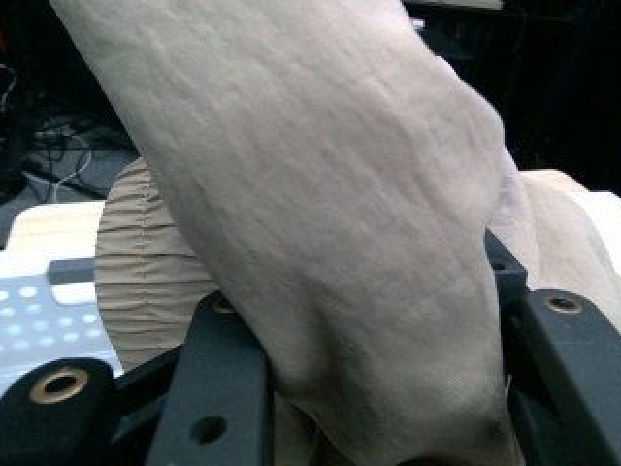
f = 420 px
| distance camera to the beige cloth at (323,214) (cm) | 6.3 |
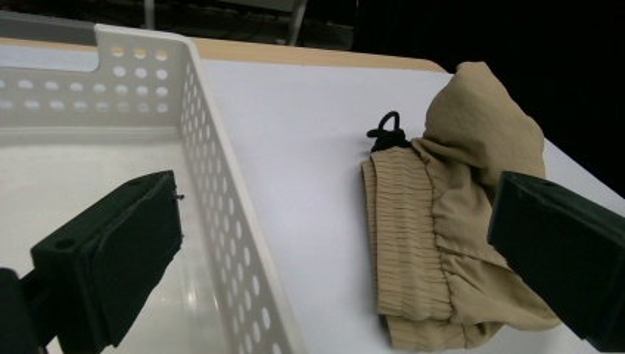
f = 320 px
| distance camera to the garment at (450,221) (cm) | 23.4 |
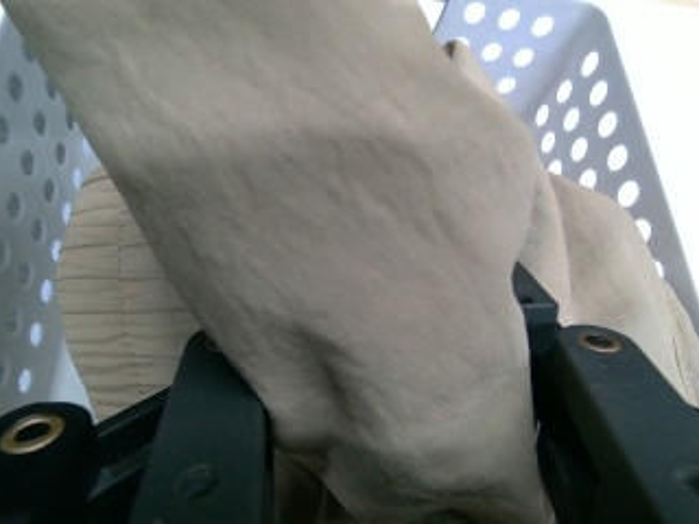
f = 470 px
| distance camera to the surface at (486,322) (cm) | 6.7 |
